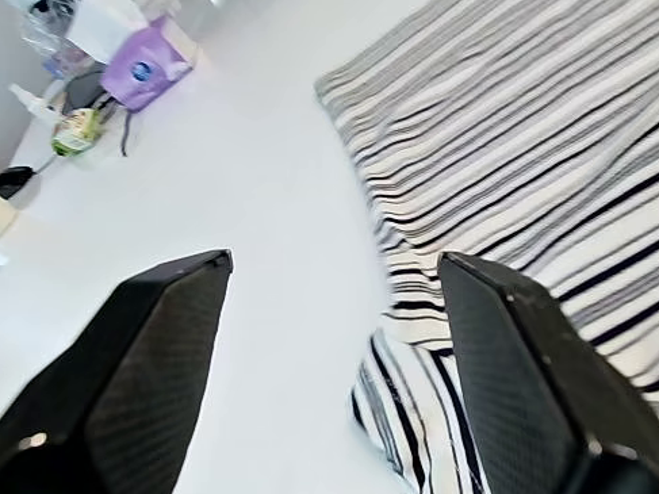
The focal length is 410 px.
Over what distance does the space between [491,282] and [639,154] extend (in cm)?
12.6

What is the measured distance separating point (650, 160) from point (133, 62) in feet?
1.934

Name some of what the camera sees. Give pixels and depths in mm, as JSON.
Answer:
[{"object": "T-shirt", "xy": [587, 127], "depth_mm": 172}]

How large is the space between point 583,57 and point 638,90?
39 mm

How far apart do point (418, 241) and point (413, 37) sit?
0.176 metres

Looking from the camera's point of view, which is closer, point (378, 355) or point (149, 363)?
point (149, 363)

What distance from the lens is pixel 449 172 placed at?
201mm

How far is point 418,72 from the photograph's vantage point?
0.262 m

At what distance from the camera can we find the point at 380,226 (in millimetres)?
206

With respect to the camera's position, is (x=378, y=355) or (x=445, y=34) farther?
(x=445, y=34)

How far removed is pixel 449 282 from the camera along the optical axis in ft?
0.304

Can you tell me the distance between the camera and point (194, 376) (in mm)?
79

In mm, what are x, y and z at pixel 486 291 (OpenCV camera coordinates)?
(28, 8, 71)

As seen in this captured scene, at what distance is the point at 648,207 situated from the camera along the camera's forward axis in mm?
137

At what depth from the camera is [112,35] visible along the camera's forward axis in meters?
0.562

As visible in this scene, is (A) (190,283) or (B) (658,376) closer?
(A) (190,283)

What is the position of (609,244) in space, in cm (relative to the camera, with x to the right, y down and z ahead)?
(9.7, -0.1, 13.8)

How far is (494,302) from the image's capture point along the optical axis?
68mm
